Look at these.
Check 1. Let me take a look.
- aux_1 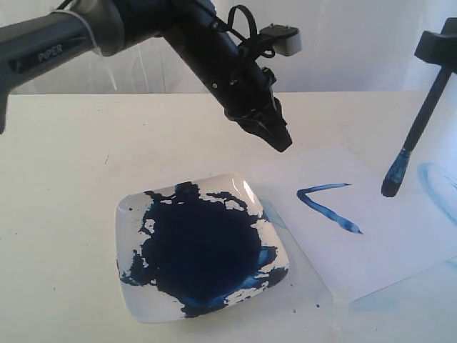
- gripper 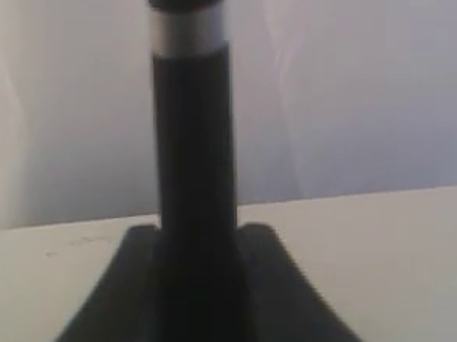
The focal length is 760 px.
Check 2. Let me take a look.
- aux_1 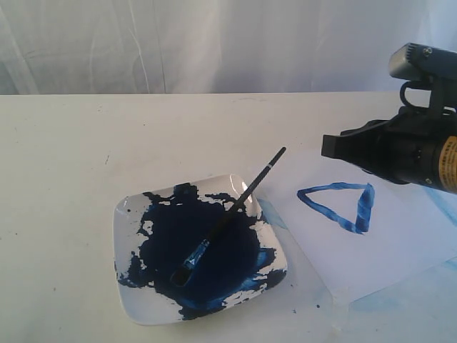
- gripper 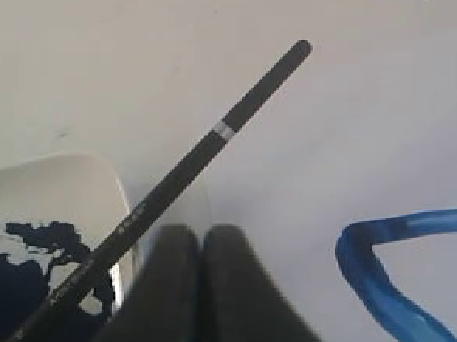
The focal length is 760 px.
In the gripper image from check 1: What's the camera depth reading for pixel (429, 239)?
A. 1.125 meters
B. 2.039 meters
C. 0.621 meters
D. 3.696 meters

C

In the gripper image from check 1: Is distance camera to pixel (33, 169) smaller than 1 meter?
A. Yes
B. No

A

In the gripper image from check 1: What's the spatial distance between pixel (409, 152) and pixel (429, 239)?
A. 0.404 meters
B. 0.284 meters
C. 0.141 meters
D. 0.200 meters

C

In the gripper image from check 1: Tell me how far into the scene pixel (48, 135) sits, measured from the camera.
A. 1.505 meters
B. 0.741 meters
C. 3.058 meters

B

